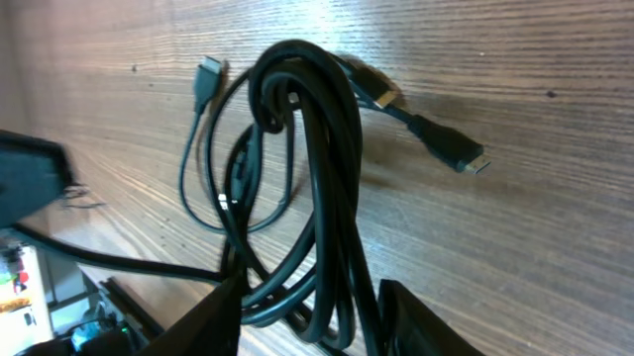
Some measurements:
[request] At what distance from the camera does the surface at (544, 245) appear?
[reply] Looks like 0.150 meters.
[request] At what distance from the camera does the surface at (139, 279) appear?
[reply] Looks like 0.487 meters.
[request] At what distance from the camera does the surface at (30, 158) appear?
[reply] Looks like 0.102 meters.
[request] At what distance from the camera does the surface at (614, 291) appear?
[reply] Looks like 0.137 meters.
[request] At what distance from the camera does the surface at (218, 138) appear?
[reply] Looks like 0.292 meters.
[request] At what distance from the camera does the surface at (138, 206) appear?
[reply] Looks like 0.434 meters.
